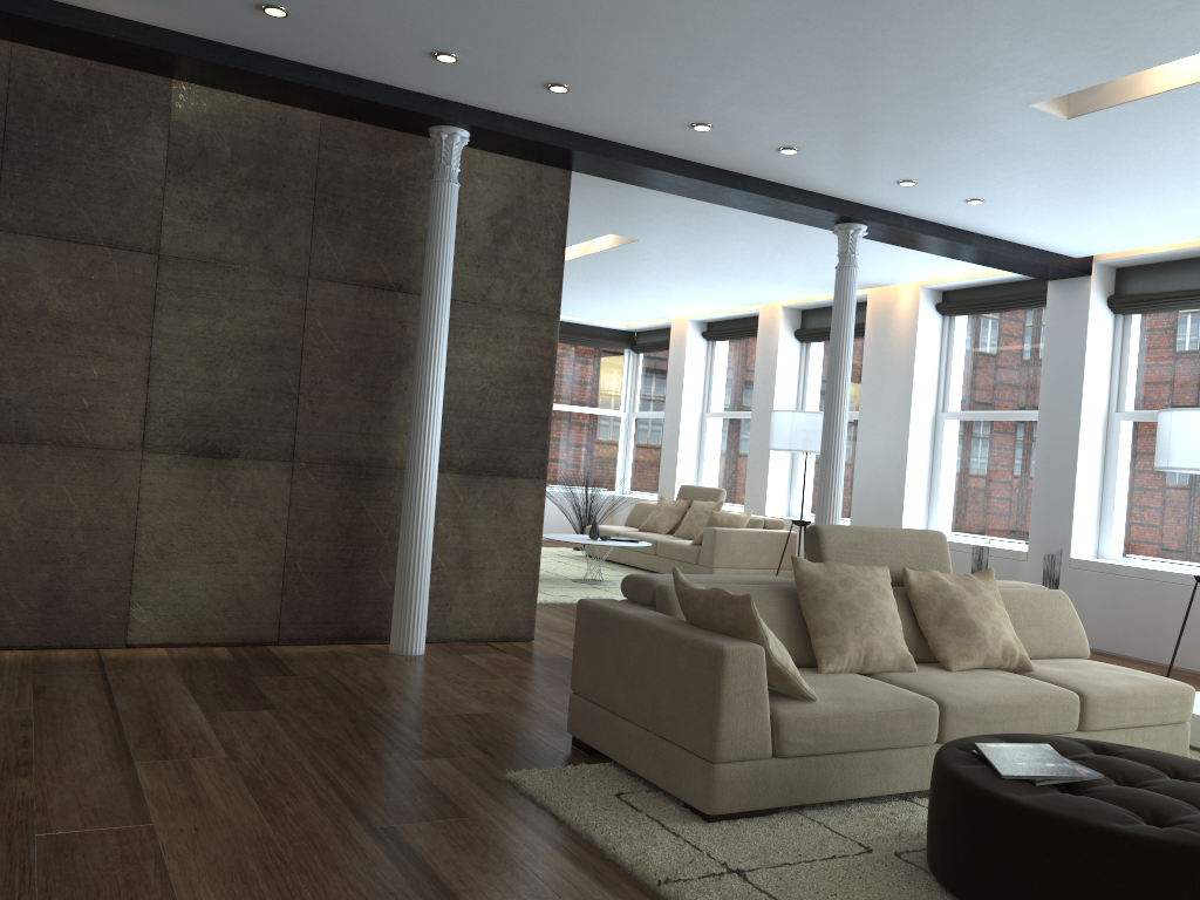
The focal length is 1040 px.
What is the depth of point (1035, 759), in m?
2.984
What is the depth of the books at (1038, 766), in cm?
300.2
